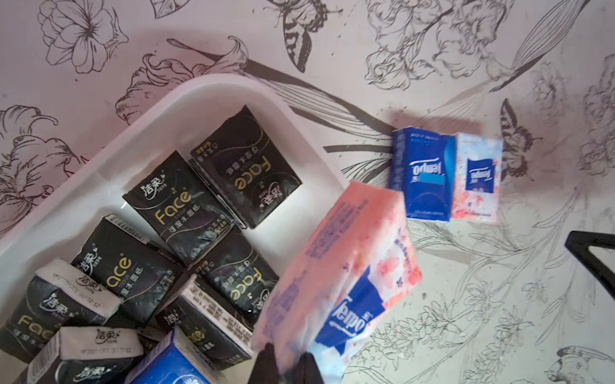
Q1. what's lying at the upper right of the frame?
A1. Two small Tempo tissue packets side by side, one blue and one pink floral.

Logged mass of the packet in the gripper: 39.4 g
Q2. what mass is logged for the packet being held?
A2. 39.4 g

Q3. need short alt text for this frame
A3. A gripper holds a tissue packet near a white bin of mostly black packets on a surface printed with flowers and butterflies.

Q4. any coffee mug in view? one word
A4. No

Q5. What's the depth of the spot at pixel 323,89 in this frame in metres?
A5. It's about 0.257 metres away.

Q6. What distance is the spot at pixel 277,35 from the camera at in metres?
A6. Around 0.244 metres.

